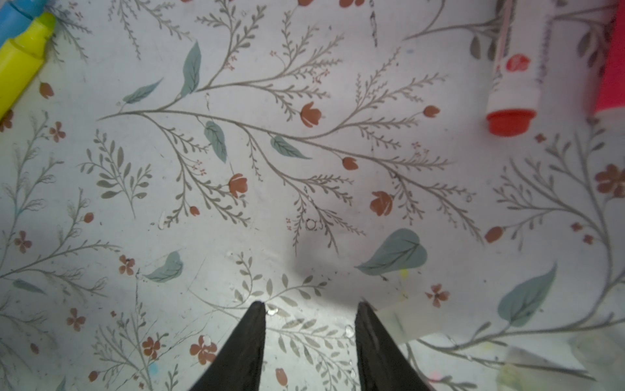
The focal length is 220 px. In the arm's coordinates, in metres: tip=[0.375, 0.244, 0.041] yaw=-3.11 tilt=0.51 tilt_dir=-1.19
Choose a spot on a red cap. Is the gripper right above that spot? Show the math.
Red cap: pixel (508, 123)
Where the gripper would land: (316, 291)
Gap right in the picture: about 0.083 m
Gap up in the picture: about 0.075 m
Picture right, in the arm's axes = (cos(yaw), sin(yaw)) = (cos(-3.11), sin(-3.11)) = (-1.000, -0.032)
Picture up, in the arm's axes = (-sin(yaw), cos(yaw)) = (0.032, -1.000)
Move = gap right * picture right + gap up * picture up = 0.083 * (-1.000, -0.032) + 0.075 * (0.032, -1.000) = (-0.081, -0.078) m
Target = tip + move = (0.375, 0.244) + (-0.081, -0.078) = (0.294, 0.166) m
Distance to move = sqrt((-0.081)^2 + (-0.078)^2) = 0.112 m
Lined up (within 0.02 m)? 0.112 >= 0.02, so no
